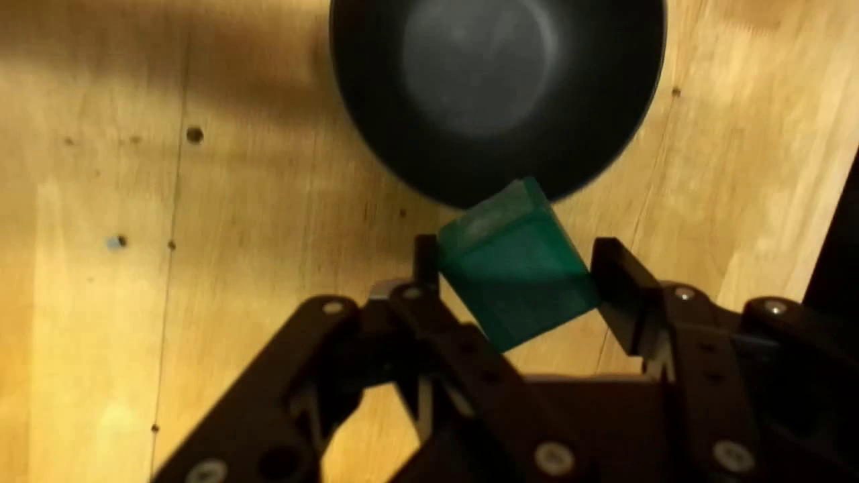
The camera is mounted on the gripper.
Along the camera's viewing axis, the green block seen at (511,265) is 151 mm out.
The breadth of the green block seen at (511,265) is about 38 mm.
